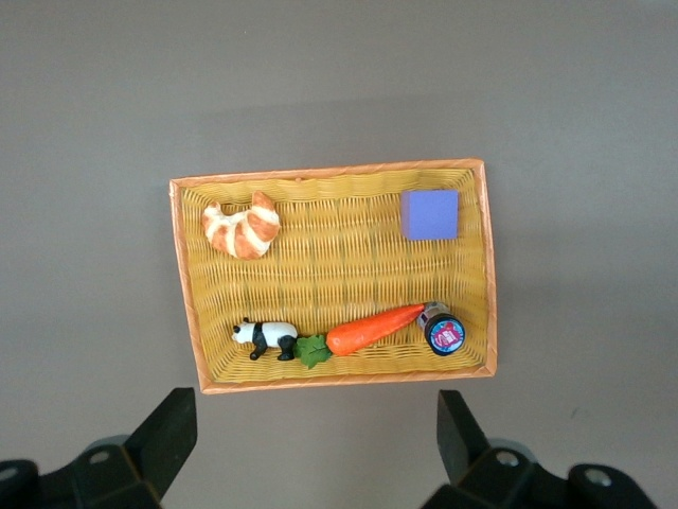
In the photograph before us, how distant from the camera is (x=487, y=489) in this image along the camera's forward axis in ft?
0.30

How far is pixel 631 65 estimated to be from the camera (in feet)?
1.82

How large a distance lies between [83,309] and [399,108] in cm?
53.4

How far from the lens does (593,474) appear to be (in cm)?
9.6

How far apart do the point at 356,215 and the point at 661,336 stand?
48.3 centimetres

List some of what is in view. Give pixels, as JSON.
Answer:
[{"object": "orange-yellow tray", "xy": [328, 168]}]

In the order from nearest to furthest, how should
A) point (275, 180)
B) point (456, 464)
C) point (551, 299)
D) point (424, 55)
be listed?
point (456, 464) → point (275, 180) → point (424, 55) → point (551, 299)

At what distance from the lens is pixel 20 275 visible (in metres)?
0.58

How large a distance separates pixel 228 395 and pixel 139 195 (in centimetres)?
31.4

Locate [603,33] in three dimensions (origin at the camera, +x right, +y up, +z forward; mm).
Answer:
(352, 304, 550)

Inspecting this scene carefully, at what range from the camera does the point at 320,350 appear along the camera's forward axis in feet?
1.84

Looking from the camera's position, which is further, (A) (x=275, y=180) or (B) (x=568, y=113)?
(B) (x=568, y=113)

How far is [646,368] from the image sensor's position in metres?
0.60

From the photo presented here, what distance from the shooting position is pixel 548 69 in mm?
555

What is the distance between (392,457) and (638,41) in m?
0.68

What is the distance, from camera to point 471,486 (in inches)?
3.58

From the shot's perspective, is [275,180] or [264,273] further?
[264,273]

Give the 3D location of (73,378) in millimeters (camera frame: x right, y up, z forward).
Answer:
(-398, -176, 603)
